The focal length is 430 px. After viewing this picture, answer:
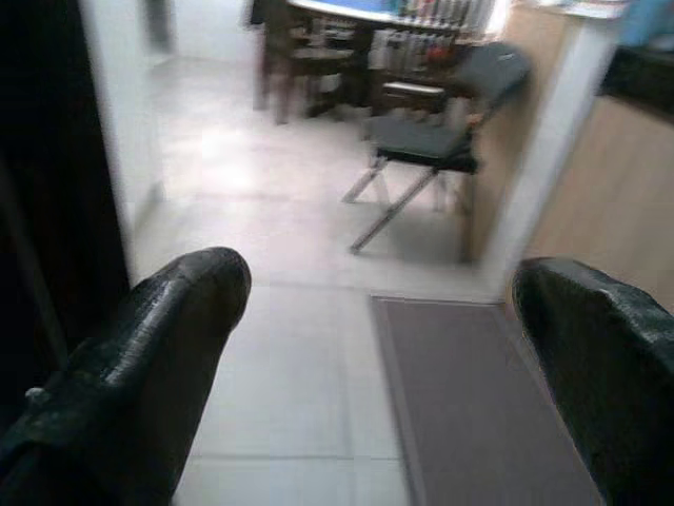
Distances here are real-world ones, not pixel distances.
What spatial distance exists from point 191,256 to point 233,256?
0.039 ft

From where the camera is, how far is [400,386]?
1.036 m

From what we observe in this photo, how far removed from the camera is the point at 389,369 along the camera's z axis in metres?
1.069

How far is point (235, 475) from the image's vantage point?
836mm

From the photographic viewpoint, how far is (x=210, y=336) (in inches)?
3.30

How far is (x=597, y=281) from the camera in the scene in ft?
0.258

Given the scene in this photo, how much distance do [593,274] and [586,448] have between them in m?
0.032

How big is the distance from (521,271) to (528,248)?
50.37 inches

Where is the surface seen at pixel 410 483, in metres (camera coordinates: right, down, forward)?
(0.149, 0.480, 0.868)

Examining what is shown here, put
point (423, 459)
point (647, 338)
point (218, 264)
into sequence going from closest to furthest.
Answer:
point (647, 338)
point (218, 264)
point (423, 459)

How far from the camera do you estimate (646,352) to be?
6.3 centimetres

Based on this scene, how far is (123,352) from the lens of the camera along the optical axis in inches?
2.38

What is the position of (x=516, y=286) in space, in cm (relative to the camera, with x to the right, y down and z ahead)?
(4.4, 0.9, 10.5)

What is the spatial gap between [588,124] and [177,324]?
122.0cm

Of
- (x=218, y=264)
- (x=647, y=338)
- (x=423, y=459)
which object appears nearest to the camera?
(x=647, y=338)

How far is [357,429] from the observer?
935mm

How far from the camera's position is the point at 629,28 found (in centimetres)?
95.1

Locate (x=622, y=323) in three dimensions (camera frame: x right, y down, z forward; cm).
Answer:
(4.5, 1.2, 6.7)

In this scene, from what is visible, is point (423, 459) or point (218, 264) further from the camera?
point (423, 459)

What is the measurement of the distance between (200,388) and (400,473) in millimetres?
925

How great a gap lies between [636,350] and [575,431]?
0.026m

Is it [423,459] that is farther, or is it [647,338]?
[423,459]

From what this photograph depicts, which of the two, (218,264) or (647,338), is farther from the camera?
(218,264)
